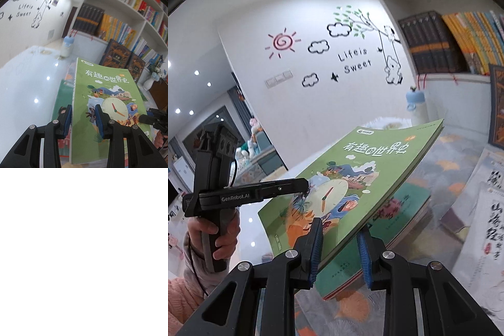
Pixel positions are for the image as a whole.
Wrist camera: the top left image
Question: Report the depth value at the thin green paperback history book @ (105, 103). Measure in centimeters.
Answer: Roughly 14.1 centimeters.

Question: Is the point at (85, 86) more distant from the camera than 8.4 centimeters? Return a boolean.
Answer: true

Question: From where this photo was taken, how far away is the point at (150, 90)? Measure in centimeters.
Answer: 69.9 centimeters from the camera.

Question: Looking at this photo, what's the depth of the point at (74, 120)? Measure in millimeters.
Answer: I'd estimate 101 millimeters.

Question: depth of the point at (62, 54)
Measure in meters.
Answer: Estimated at 0.487 meters.

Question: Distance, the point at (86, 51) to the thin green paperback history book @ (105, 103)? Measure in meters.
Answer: ~0.512 meters

